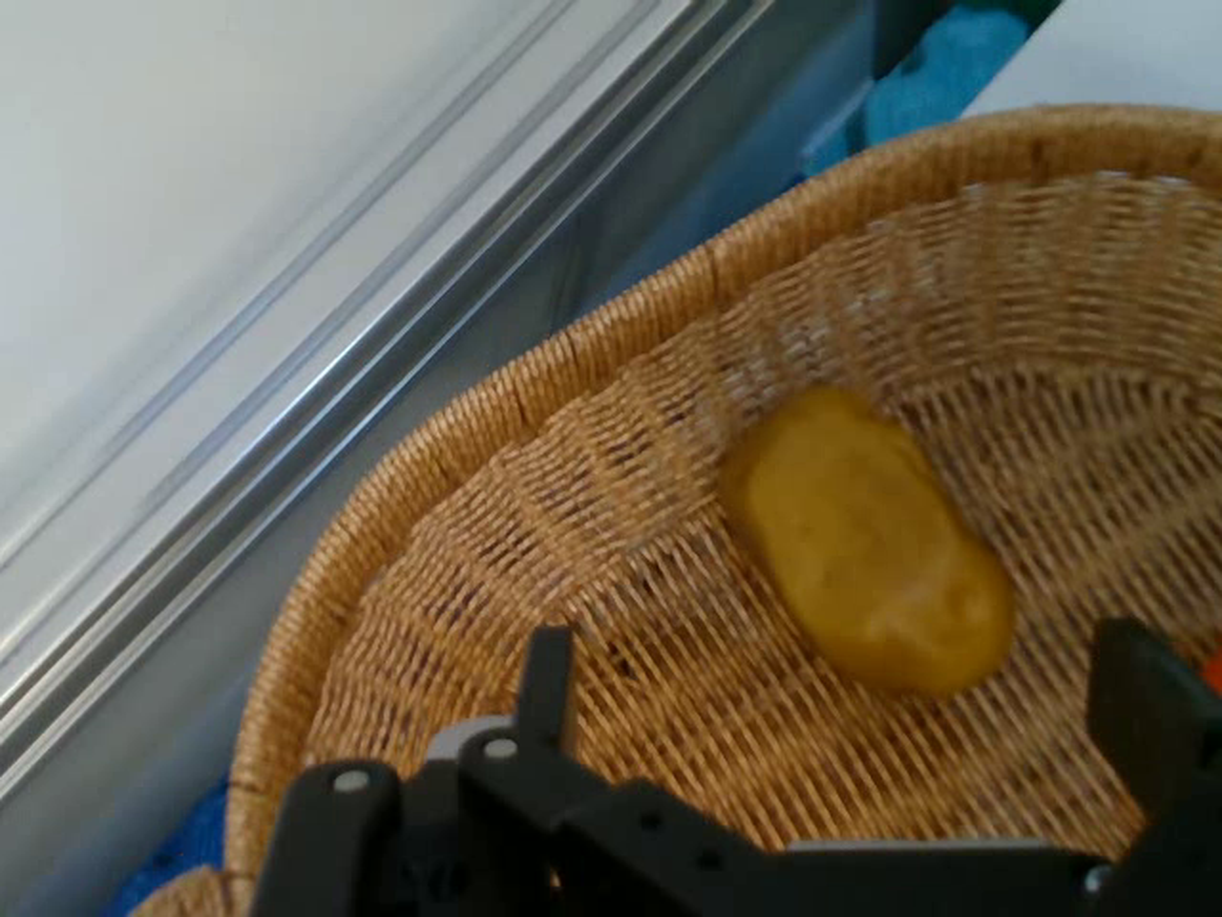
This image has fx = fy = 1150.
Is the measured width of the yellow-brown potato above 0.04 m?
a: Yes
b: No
a
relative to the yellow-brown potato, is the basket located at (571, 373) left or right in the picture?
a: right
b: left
b
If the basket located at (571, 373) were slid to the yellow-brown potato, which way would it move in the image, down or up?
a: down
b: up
a
